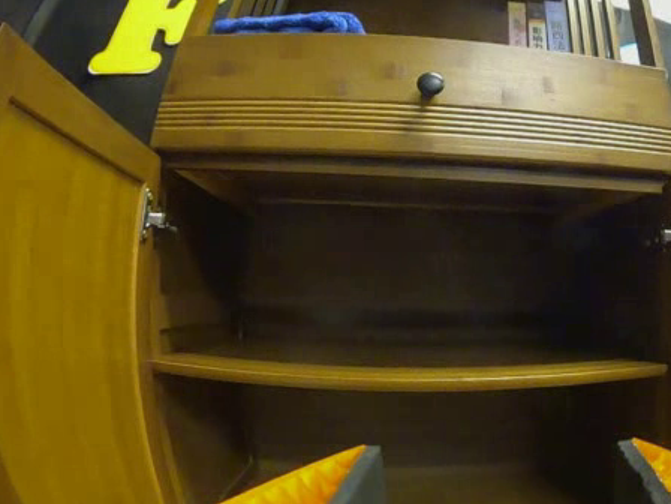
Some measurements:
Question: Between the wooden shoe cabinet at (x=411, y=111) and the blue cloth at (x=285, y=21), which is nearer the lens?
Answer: wooden shoe cabinet

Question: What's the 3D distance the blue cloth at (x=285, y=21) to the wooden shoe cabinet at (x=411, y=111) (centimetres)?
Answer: 23.7

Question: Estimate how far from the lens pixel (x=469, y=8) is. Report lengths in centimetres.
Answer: 88.4

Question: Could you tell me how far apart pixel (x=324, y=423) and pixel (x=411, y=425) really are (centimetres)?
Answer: 16.0

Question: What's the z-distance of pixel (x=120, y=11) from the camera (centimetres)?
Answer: 98.9

